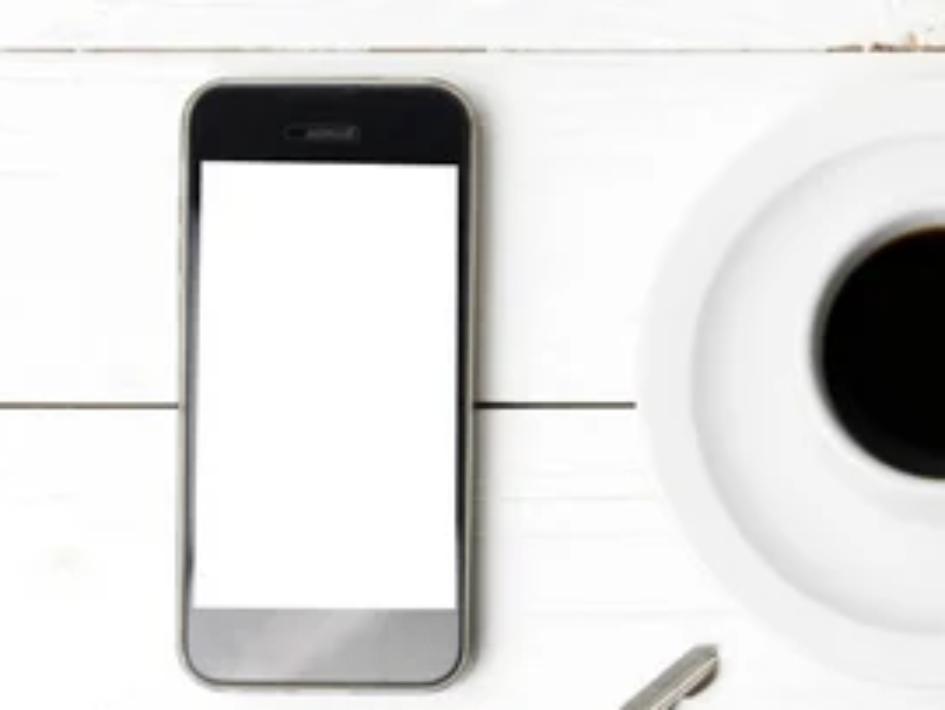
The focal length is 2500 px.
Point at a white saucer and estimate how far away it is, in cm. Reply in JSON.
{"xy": [880, 547], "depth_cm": 49.5}
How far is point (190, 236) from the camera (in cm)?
51.3
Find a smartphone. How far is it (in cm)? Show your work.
Pixel: (327, 382)
Endpoints: (320, 683), (334, 89)
Span in pixels = sqrt((334 - 320)^2 + (683 - 89)^2) = 594 px
Actual span ≈ 12.2 cm
Depth = focal length * actual span / span in pixels = 2500 * 12.2 / 594 = 51.3 cm
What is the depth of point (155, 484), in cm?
52.2
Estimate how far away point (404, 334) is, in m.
0.513
